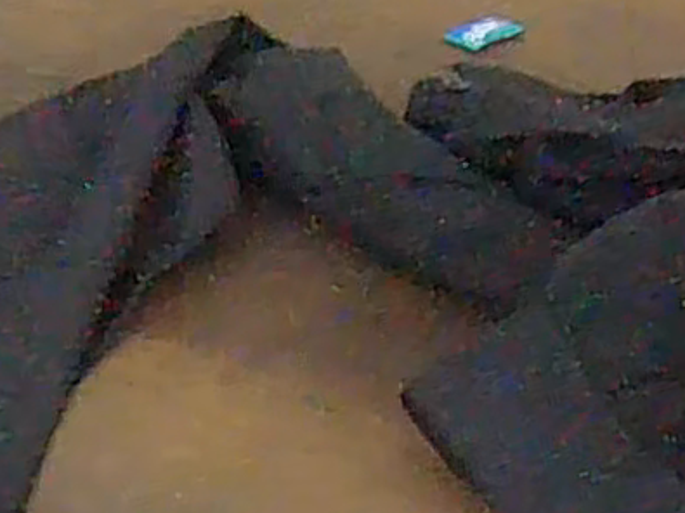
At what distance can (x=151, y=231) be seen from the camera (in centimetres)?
39.8

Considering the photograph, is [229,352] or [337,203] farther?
[337,203]

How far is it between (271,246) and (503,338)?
8.9 centimetres

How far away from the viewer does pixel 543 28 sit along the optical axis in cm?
61.4

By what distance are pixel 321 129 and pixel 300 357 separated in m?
0.101

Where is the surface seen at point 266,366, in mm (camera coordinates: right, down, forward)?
(-25, 36, 366)

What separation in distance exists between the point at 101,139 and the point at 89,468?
0.137m

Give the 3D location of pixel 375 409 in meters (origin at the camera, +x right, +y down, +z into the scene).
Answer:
(0.010, 0.048, 0.351)

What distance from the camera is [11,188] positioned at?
409 mm

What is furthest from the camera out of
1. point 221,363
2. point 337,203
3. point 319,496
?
point 337,203

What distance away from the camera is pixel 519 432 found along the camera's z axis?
0.356 meters

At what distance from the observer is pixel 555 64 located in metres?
0.574

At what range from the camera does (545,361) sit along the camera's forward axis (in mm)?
366

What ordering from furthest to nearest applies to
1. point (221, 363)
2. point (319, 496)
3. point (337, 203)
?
point (337, 203)
point (221, 363)
point (319, 496)

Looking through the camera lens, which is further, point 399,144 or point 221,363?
point 399,144

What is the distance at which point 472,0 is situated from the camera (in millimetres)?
636

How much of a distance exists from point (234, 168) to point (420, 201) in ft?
0.228

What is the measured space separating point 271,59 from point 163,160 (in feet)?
0.213

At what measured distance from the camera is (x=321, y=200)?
0.412 metres

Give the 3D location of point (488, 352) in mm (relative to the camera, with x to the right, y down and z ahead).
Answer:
(48, 32, 368)

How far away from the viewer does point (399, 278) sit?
39.3 cm

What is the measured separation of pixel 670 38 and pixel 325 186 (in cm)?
28.8
